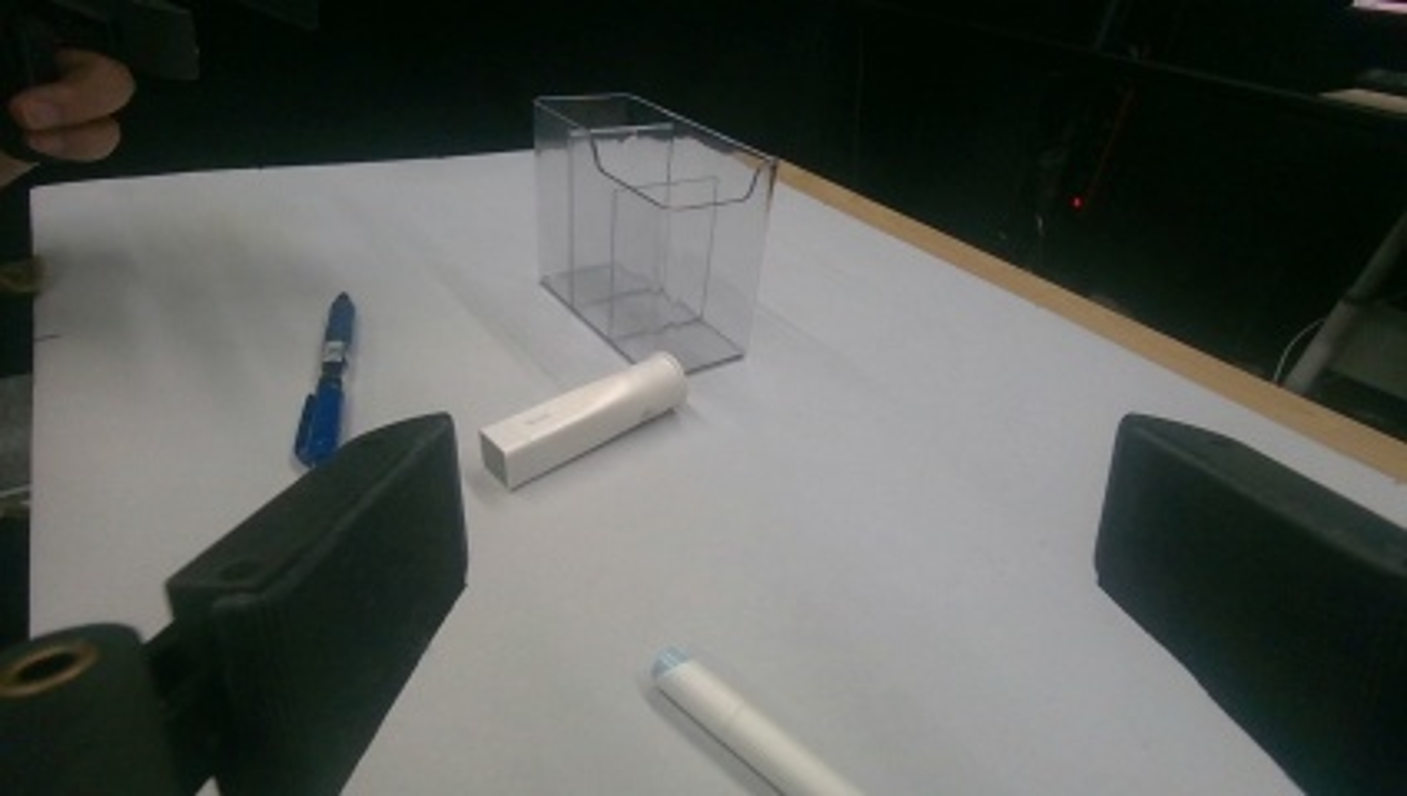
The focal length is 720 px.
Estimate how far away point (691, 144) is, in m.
0.367
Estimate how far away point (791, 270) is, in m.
0.476
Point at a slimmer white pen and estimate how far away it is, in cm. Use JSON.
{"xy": [748, 728], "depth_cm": 19.2}
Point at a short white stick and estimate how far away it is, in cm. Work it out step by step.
Position in the image: (589, 419)
Edge pixels: (485, 464), (686, 377)
Apparent size = √((686 - 485)² + (464 - 377)²) = 219 px
Physical size ≈ 9.3 cm
Depth = focal length · physical size / apparent size = 720 · 9.3 / 219 = 30.6 cm
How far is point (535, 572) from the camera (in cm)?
24.2
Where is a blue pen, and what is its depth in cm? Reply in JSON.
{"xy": [330, 379], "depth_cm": 30.2}
